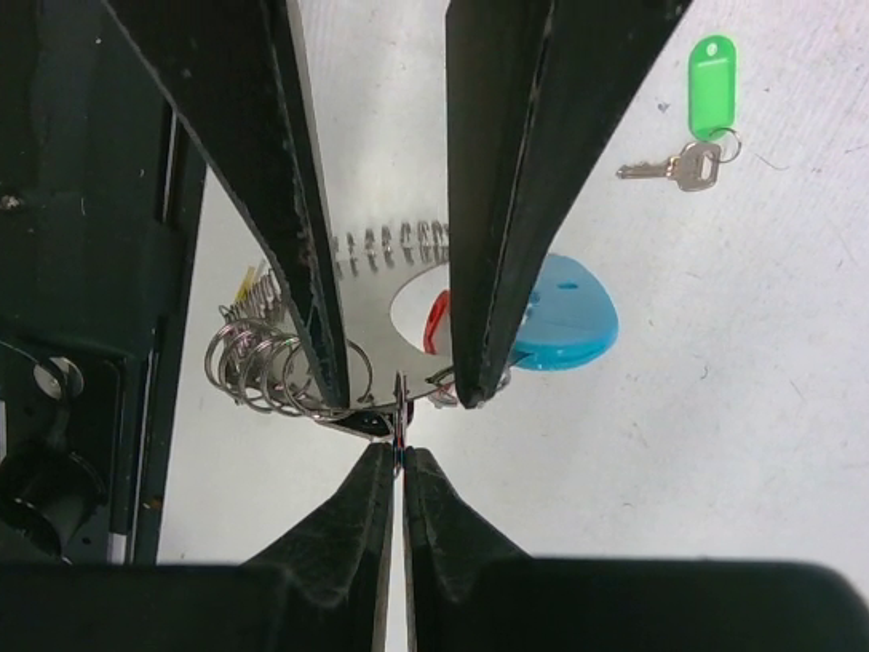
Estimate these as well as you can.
Length of the green tag (m)? Answer in a sentence.
Answer: The longest visible dimension of the green tag is 0.048 metres.
Range to the green tag (m)? Answer in a sentence.
Answer: The distance from the camera to the green tag is 0.309 metres.
How wide is the green tag from the gripper's point of view (m)? Answer in a sentence.
Answer: The width across the green tag works out to 0.023 metres.
